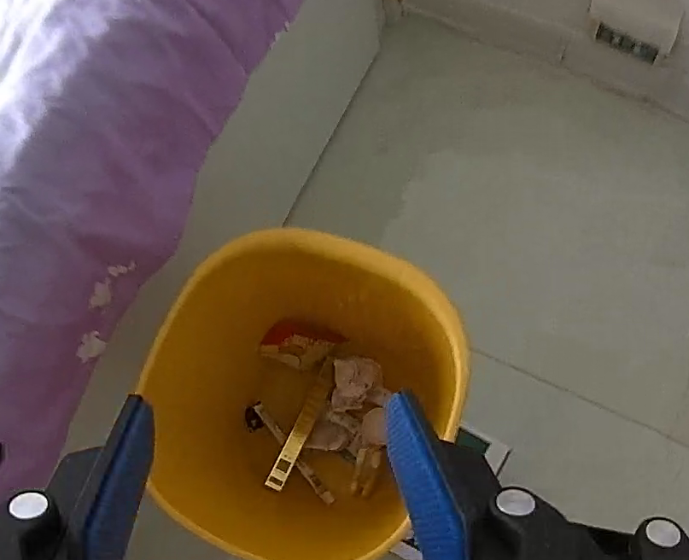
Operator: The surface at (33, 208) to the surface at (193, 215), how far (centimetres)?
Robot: around 24.4 centimetres
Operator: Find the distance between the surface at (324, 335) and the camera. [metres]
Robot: around 0.532 metres
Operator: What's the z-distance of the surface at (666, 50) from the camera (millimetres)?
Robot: around 649 millimetres
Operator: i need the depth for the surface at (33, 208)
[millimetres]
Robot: around 302 millimetres
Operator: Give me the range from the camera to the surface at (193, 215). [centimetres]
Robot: around 54.1 centimetres
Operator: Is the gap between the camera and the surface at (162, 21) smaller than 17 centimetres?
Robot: no
